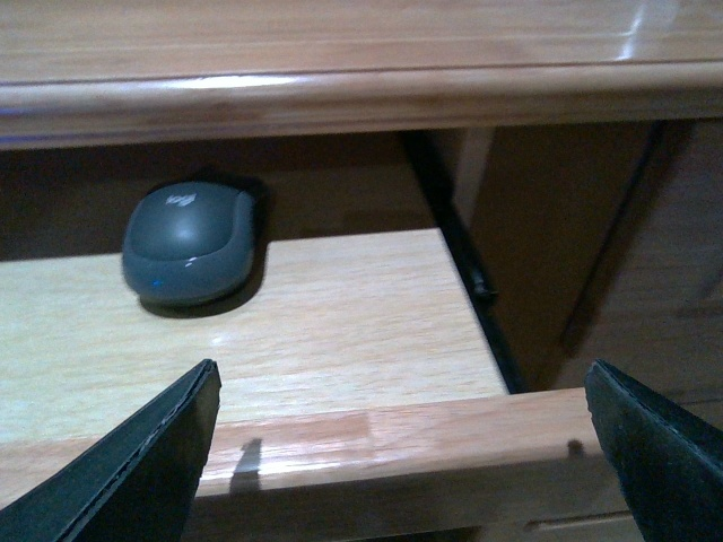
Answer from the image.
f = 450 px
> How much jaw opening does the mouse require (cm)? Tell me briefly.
Close to 5.4 cm.
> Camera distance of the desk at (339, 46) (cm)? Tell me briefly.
Roughly 20.9 cm.
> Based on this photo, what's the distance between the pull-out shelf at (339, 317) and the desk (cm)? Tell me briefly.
Around 12.6 cm, point to point.
